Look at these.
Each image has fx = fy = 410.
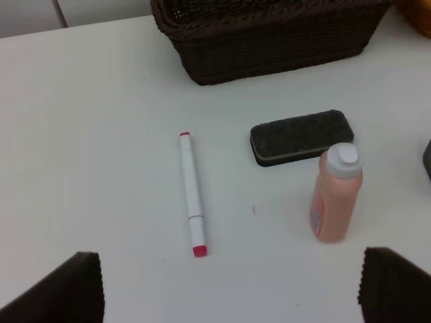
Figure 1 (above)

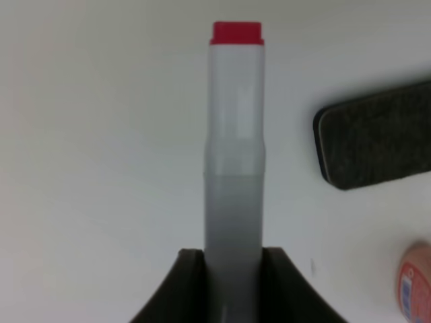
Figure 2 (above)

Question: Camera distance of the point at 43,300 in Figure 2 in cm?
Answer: 27.4 centimetres

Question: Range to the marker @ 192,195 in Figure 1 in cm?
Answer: 41.2 centimetres

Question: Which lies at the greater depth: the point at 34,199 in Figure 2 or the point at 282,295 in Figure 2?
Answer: The point at 34,199 in Figure 2

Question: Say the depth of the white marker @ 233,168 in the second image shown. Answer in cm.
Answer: 9.5 centimetres

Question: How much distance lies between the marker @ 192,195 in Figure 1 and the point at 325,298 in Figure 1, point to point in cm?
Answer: 15.6 centimetres

